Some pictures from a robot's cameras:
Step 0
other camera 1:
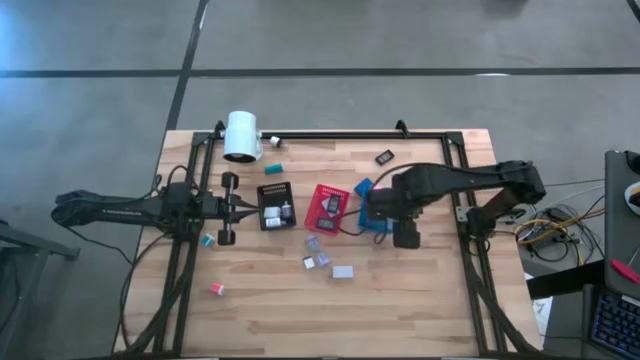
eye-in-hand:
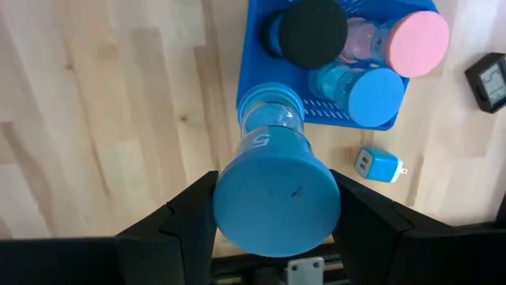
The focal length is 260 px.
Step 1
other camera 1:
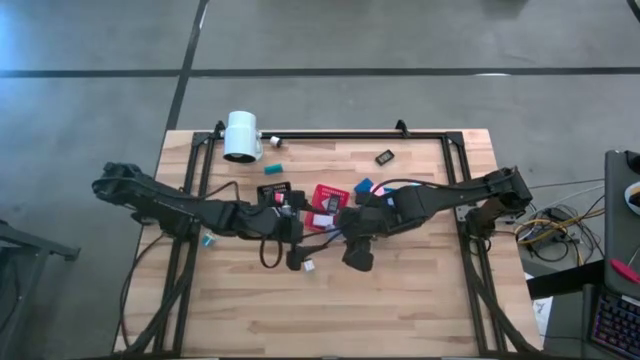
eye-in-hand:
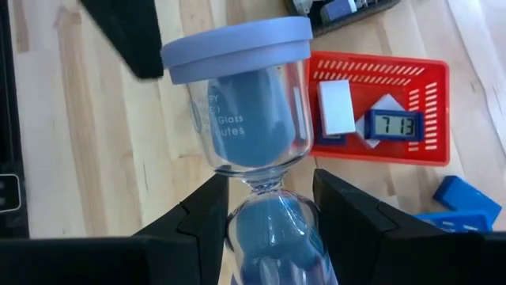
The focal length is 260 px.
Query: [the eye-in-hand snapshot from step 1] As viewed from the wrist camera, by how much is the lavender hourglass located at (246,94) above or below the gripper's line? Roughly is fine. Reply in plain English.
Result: Shift 4 cm up to line up.
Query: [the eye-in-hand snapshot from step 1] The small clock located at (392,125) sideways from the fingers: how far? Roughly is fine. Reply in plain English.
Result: 15 cm to the right.
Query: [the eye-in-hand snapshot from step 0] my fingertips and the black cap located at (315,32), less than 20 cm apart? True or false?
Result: True
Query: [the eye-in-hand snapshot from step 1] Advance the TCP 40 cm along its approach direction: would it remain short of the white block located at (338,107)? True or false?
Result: False
